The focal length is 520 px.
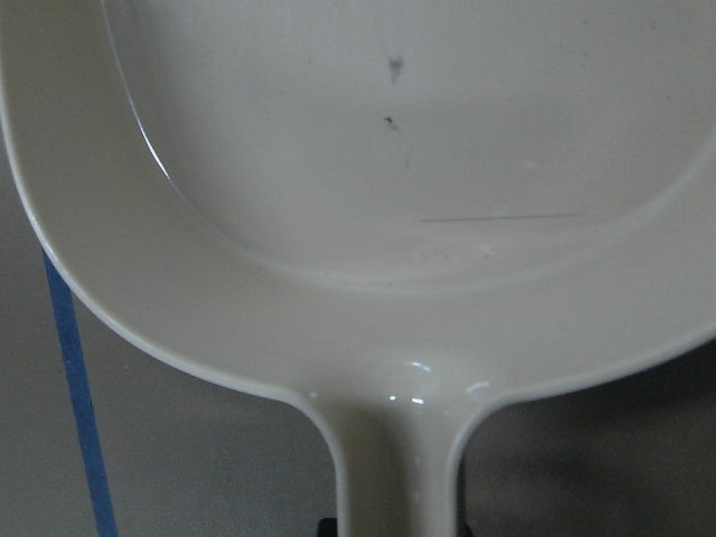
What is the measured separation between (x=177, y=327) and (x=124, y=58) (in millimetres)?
104

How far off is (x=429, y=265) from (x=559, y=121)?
0.190 feet

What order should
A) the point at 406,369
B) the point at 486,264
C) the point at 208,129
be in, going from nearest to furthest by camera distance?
the point at 406,369
the point at 486,264
the point at 208,129

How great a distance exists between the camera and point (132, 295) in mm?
144

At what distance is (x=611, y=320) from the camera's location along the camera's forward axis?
123mm

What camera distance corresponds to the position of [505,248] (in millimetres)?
159

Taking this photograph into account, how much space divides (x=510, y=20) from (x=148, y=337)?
0.133 meters

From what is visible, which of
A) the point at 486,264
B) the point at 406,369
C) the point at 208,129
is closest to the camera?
the point at 406,369

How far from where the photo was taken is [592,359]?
0.372 feet

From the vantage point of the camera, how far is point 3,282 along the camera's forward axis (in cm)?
21.5

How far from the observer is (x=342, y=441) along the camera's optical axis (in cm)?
11.8

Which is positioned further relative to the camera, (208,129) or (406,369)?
(208,129)

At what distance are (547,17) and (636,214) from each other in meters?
0.062

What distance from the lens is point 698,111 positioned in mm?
144

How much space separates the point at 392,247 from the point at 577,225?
0.056m

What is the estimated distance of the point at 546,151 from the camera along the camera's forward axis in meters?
0.156

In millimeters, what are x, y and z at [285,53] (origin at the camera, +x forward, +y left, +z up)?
(169, 24, 71)

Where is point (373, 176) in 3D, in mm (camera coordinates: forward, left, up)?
(168, -5, 31)

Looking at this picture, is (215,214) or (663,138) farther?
(215,214)

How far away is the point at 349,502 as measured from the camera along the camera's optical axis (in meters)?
0.116

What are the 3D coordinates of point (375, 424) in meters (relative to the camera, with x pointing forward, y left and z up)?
(0.125, -0.004, -0.037)

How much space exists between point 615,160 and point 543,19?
0.046 metres

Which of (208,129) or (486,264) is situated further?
(208,129)
